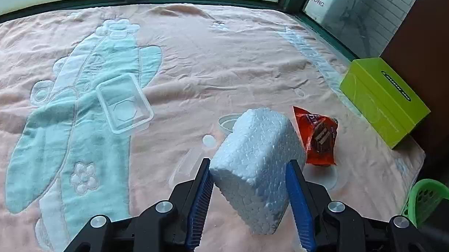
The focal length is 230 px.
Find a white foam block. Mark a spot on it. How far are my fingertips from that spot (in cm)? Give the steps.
Where the fingertips would meet: at (247, 167), depth: about 13.1 cm
White foam block: at (259, 167), depth: about 11.5 cm
Ahead = object depth - fingertip depth = 11.5 - 13.1 = -1.6 cm
Right of the fingertips: about 0.7 cm
Down from the fingertips: about -0.4 cm
Distance = sqrt(ahead^2 + right^2 + down^2) = sqrt((-1.6)^2 + 0.7^2 + (-0.4)^2) = 1.8 cm
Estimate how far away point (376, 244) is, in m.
0.060
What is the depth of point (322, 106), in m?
0.447
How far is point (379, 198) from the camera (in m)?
0.312
